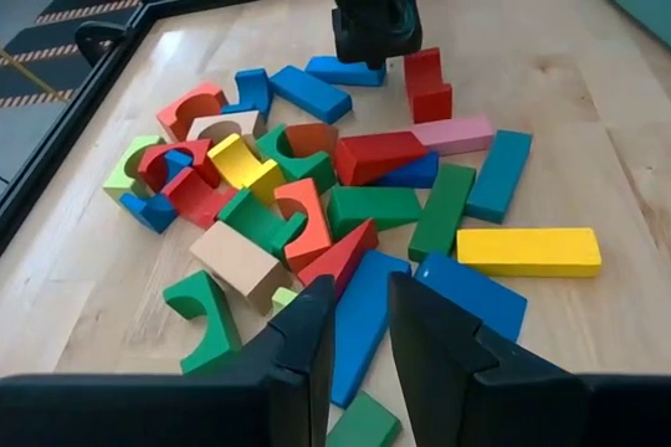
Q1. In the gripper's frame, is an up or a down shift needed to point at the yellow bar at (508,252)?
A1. Down.

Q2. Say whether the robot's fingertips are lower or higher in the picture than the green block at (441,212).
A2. Lower.

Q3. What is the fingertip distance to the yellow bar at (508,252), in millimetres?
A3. Approx. 155 millimetres.

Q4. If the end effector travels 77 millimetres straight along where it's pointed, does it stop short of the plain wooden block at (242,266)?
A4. Yes.

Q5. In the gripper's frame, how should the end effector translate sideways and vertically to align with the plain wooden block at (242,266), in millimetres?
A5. Left 61 millimetres, down 52 millimetres.

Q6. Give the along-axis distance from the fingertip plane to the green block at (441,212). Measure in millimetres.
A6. Approx. 150 millimetres.

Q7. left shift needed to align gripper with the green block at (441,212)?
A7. No.

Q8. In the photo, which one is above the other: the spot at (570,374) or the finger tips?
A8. The finger tips.

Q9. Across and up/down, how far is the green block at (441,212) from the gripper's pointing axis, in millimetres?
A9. Right 64 millimetres, down 24 millimetres.

